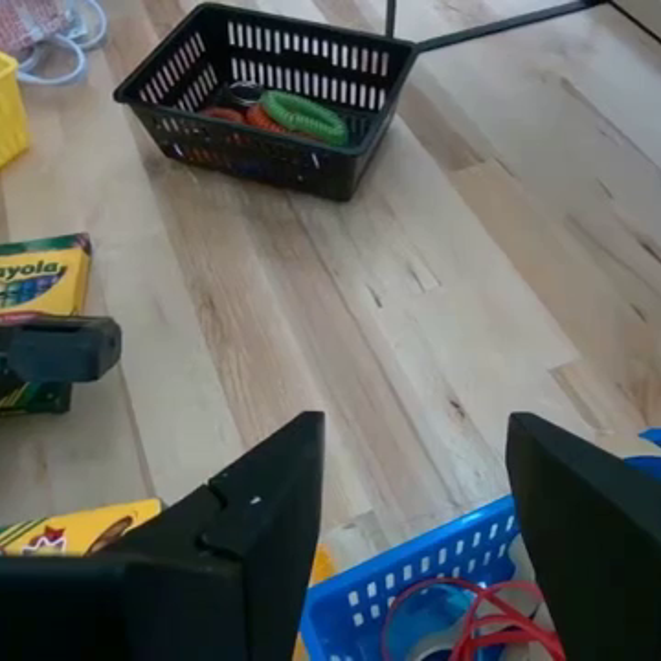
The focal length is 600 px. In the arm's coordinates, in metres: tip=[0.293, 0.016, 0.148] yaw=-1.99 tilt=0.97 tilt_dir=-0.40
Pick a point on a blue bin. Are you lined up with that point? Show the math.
Blue bin: pixel (461, 570)
Going straight down, the gripper lands at: (397, 577)
Error right in the picture ~ 0.026 m
Error up in the picture ~ 0.008 m
Picture right, in the arm's axes = (cos(yaw), sin(yaw)) = (cos(-1.99), sin(-1.99)) = (-0.407, -0.913)
Picture up, in the arm's axes = (-sin(yaw), cos(yaw)) = (0.913, -0.407)
Move = error right * picture right + error up * picture up = 0.026 * (-0.407, -0.913) + 0.008 * (0.913, -0.407) = (-0.003, -0.027) m
Goal = tip + move = (0.293, 0.016) + (-0.003, -0.027) = (0.290, -0.011) m
Length of the move = sqrt((-0.003)**2 + (-0.027)**2) = 0.027 m
Lined up (within 0.02 m)? 0.027 >= 0.02, so no
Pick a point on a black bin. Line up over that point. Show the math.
Black bin: pixel (278, 92)
Going straight down, the gripper lands at: (397, 577)
Error right in the picture ~ -0.067 m
Error up in the picture ~ 0.298 m
Picture right, in the arm's axes = (cos(yaw), sin(yaw)) = (cos(-1.99), sin(-1.99)) = (-0.407, -0.913)
Picture up, in the arm's axes = (-sin(yaw), cos(yaw)) = (0.913, -0.407)
Move = error right * picture right + error up * picture up = -0.067 * (-0.407, -0.913) + 0.298 * (0.913, -0.407) = (0.299, -0.060) m
Goal = tip + move = (0.293, 0.016) + (0.299, -0.060) = (0.592, -0.044) m
Length of the move = sqrt(0.299**2 + (-0.060)**2) = 0.305 m
Lined up to begin with (within 0.02 m)? 0.305 >= 0.02, so no
